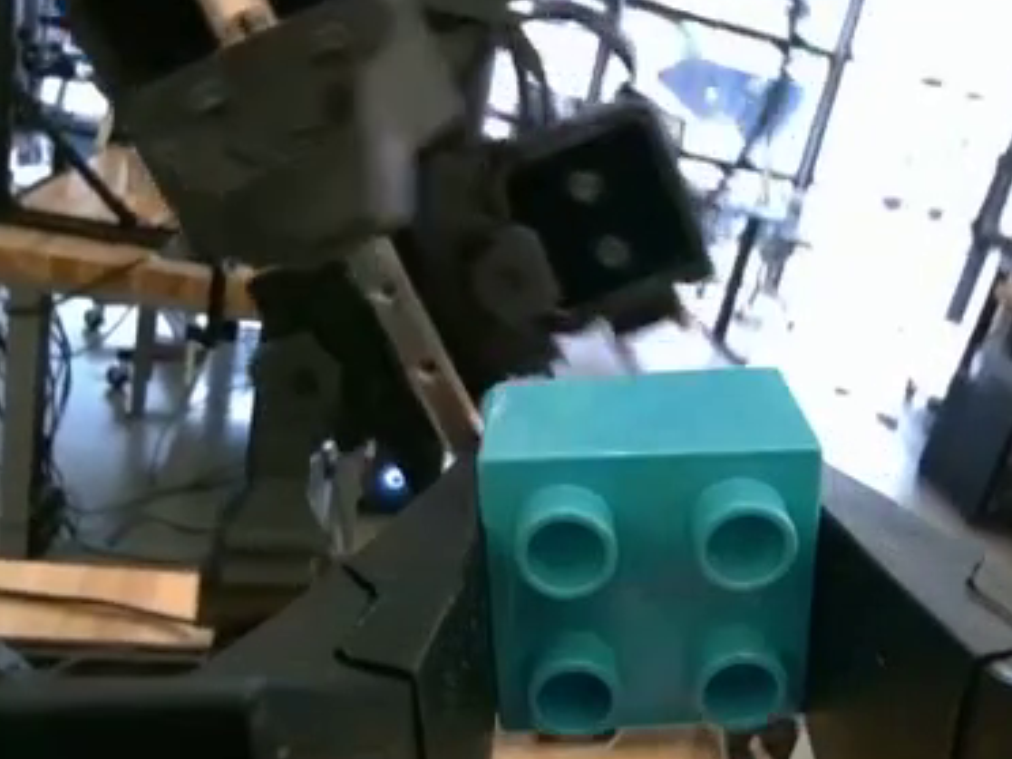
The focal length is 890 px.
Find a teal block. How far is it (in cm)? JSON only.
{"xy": [646, 471], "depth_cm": 8.1}
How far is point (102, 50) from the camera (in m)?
0.167
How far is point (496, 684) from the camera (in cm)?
8.9
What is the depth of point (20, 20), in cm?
145.2
